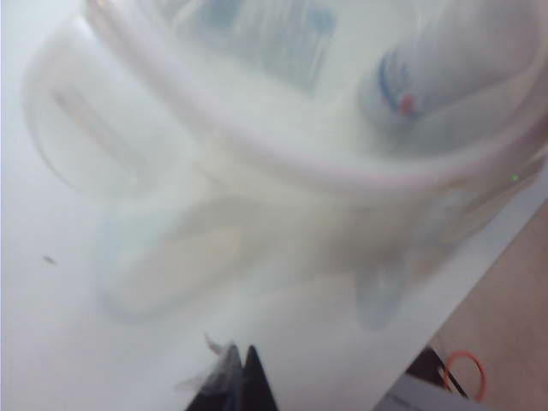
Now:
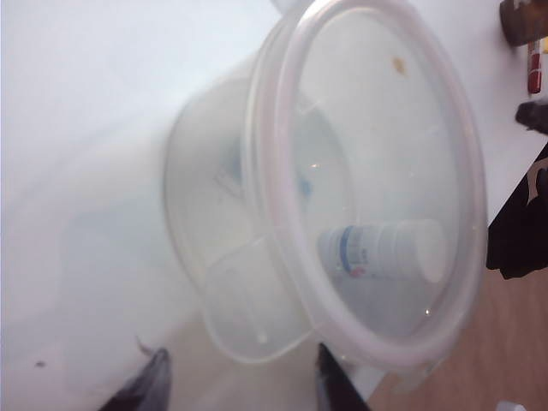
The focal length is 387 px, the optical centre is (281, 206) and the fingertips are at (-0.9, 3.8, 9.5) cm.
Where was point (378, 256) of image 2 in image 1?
[420, 64]
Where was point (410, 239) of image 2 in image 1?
[453, 17]
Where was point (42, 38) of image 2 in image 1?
out of view
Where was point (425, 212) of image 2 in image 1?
out of view
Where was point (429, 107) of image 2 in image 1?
out of view
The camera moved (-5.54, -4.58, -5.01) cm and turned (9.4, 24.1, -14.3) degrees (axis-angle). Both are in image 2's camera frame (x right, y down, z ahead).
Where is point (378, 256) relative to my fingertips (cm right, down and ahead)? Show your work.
In image 1: (420, 64)
Lens distortion: small
Without the rotation = (420, 64) rotated by (-9.4, -24.1, 14.3) degrees = (271, 155)
Parallax in x = 271 − 378 = -107 px
Pixels from centre = 271 − 281 = -10 px
Depth = (focal length × move right − pixels from centre × move ahead) / parallax = (387 × (-5.54) − (-10) × (-5.01)) / (-107) = (-2143.98 − 50.1) / (-107) = -2194.08 / (-107) = 20.5 cm
Right of the camera = (x − centre x) × depth / focal length = (378 − 281) × 20.5 / 387 = 5.1 cm
Down from the camera = (y − centre y) × depth / focal length = (256 − 206) × 20.5 / 387 = 2.6 cm
From the fingertips = (right, down, depth) − fingertips = (5.1, 2.6, 20.5) − (-0.9, 3.8, 9.5) = (6.0, -1.2, 11.0) cm
Would the fingertips close on that exact spot? no
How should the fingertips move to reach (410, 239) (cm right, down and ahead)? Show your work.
In image 1: (453, 17)
Lens distortion: small
Without the rotation = (453, 17) rotated by (-9.4, -24.1, 14.3) degrees = (304, 127)
Parallax in y = 127 − 239 = -112 px
Pixels from centre = 127 − 206 = -79 px
Depth = (focal length × move down − pixels from centre × move ahead) / parallax = (387 × (-4.58) − (-79) × (-5.01)) / (-112) = (-1772.46 − 395.79) / (-112) = -2168.25 / (-112) = 19.4 cm
Right of the camera = (x − centre x) × depth / focal length = (410 − 281) × 19.4 / 387 = 6.5 cm
Down from the camera = (y − centre y) × depth / focal length = (239 − 206) × 19.4 / 387 = 1.7 cm
From the fingertips = (right, down, depth) − fingertips = (6.5, 1.7, 19.4) − (-0.9, 3.8, 9.5) = (7.4, -2.1, 9.9) cm
Would the fingertips close on that exact spot? no
